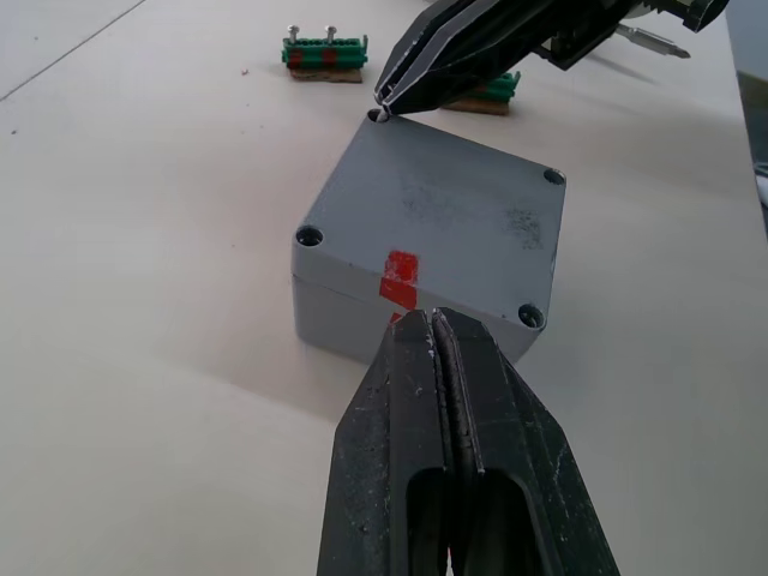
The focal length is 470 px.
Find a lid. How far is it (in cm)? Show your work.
Location: (438, 223)
Endpoints: (319, 198), (557, 239)
Size in the image = sqrt((557 - 319)^2 + (239 - 198)^2) = 242 px
True size: about 6.9 cm
Distance from the camera = focal length * true size / size in the image = 470 * 6.9 / 242 = 13.4 cm
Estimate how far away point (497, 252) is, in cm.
12.9
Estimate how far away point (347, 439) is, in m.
0.064
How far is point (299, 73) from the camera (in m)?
0.241
